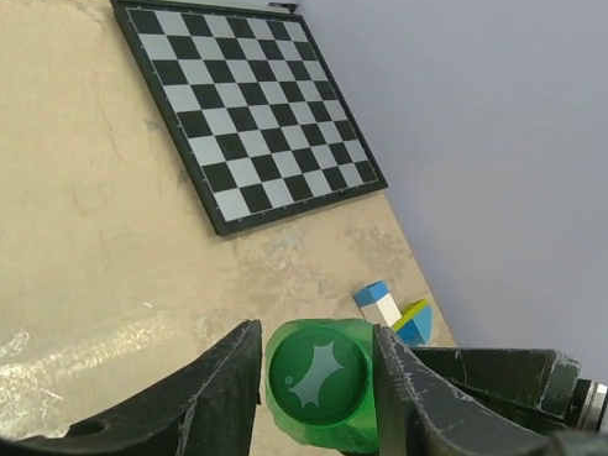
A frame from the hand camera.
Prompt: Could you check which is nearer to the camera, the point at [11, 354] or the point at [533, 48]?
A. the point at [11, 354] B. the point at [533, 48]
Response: A. the point at [11, 354]

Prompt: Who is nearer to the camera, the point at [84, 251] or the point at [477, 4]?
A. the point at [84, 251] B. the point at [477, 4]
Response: A. the point at [84, 251]

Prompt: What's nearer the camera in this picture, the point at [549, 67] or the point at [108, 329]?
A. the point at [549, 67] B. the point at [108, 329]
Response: B. the point at [108, 329]

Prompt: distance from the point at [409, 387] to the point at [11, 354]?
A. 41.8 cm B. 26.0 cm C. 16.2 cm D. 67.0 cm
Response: A. 41.8 cm

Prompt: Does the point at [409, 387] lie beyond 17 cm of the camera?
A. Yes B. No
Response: B. No

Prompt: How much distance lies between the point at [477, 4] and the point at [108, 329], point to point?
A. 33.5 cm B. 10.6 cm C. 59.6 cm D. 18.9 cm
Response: C. 59.6 cm

